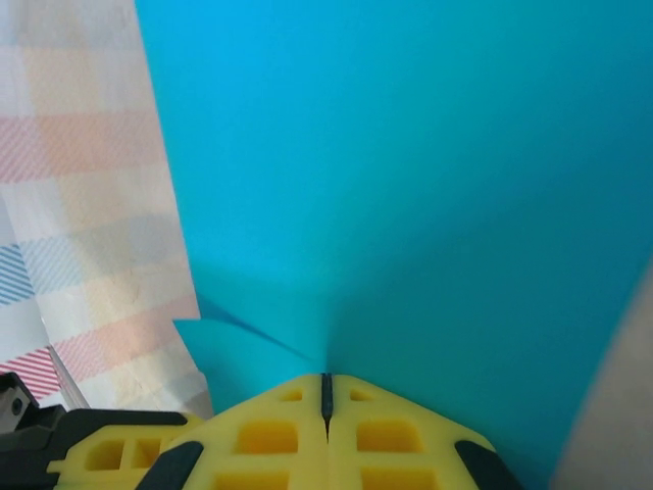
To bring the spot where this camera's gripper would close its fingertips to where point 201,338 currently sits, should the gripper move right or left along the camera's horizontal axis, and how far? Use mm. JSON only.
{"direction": "left", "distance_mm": 43}

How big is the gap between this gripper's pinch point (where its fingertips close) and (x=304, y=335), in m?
0.015

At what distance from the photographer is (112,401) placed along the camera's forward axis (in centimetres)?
32.9

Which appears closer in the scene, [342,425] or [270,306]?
[342,425]

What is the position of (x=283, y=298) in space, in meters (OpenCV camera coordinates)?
(-0.009, 0.012, 0.096)

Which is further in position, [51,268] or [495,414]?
[51,268]

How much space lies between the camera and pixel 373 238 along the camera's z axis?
0.238 ft

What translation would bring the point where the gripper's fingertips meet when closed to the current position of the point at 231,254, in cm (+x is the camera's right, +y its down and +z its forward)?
(-2.6, -3.3, 1.7)

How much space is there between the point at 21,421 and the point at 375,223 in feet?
0.519

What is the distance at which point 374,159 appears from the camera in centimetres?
6.8

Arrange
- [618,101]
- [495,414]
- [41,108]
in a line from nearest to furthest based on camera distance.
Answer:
[618,101] → [495,414] → [41,108]

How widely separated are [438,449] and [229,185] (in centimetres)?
7.4

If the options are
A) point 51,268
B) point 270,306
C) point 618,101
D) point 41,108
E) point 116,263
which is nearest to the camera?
point 618,101

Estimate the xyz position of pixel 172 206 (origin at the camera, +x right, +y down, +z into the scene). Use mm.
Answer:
(-50, -13, 134)

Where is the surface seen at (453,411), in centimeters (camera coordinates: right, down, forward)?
(2.3, 2.9, 7.1)

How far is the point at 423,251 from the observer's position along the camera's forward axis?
2.59 inches

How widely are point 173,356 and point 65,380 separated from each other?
0.506 m

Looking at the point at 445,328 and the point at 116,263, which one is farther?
the point at 116,263

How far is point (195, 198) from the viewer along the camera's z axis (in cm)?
11.6

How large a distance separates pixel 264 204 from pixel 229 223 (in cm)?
1.8

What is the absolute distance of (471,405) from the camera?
68mm

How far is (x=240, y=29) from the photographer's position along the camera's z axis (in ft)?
0.269

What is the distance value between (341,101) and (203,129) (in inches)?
1.88

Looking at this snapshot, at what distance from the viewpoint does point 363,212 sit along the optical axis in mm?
73

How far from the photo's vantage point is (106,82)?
0.147 metres

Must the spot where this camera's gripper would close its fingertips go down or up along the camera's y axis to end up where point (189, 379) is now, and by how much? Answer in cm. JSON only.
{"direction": "down", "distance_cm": 2.2}
